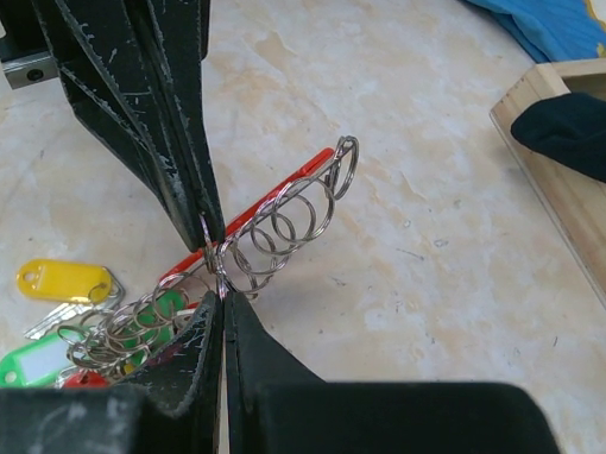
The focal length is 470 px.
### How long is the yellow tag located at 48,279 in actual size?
I'd put the yellow tag located at 48,279 at 5 centimeters.

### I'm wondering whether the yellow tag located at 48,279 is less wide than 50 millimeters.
yes

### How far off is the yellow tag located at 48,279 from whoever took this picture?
It's 24 centimeters away.

